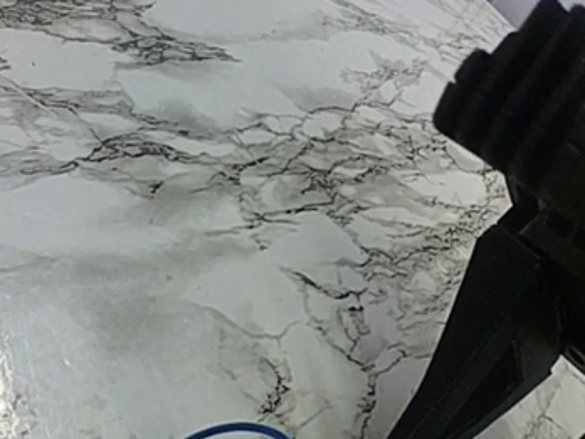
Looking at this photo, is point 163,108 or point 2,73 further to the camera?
point 163,108

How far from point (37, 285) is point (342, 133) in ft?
0.58

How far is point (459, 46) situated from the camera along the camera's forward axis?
511mm

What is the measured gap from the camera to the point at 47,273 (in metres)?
0.15

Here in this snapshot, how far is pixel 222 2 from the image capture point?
32.4cm

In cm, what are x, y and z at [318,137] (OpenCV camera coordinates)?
(1.3, -4.0, 27.3)

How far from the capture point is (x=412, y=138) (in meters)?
0.32

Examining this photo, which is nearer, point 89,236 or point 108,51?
point 89,236

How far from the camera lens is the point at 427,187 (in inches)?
11.52

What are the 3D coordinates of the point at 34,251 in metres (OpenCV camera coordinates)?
(-0.076, 0.010, 0.157)

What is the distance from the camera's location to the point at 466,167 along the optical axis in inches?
13.05

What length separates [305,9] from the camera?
378 millimetres

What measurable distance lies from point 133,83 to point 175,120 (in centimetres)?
2.6

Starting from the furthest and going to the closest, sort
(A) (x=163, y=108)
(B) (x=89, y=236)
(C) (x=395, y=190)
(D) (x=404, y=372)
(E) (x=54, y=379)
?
1. (C) (x=395, y=190)
2. (A) (x=163, y=108)
3. (D) (x=404, y=372)
4. (B) (x=89, y=236)
5. (E) (x=54, y=379)

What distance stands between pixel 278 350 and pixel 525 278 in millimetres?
81

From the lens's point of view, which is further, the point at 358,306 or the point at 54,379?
the point at 358,306

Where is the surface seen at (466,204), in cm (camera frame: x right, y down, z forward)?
(9.5, -0.8, 30.2)

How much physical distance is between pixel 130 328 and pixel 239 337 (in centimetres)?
3.5

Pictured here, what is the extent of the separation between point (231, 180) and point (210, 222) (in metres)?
0.03

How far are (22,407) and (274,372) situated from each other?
0.251 ft

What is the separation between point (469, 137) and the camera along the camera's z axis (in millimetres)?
71

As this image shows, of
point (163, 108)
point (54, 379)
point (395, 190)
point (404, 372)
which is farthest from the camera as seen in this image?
point (395, 190)

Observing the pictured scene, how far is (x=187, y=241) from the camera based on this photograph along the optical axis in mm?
189
